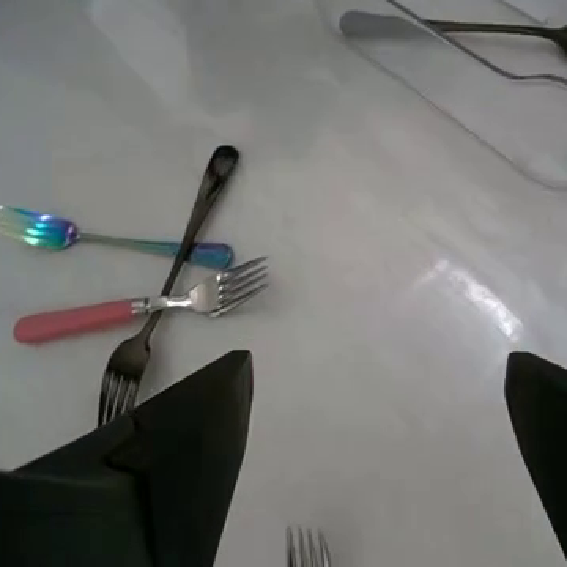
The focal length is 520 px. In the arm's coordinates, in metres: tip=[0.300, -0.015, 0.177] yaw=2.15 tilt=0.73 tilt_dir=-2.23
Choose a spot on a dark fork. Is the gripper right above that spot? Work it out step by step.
Dark fork: at (533, 32)
Going straight down, the gripper lands at: (450, 425)
Gap right in the picture ≈ 0.069 m
Gap up in the picture ≈ 0.237 m
Picture right, in the arm's axes = (cos(yaw), sin(yaw)) = (cos(2.15), sin(2.15)) = (-0.547, 0.837)
Picture up, in the arm's axes = (-sin(yaw), cos(yaw)) = (-0.837, -0.547)
Move = gap right * picture right + gap up * picture up = 0.069 * (-0.547, 0.837) + 0.237 * (-0.837, -0.547) = (-0.236, -0.072) m
Goal = tip + move = (0.300, -0.015) + (-0.236, -0.072) = (0.064, -0.087) m
Length of the move = sqrt((-0.236)^2 + (-0.072)^2) = 0.247 m
Lined up (within 0.02 m)? 0.247 >= 0.02, so no
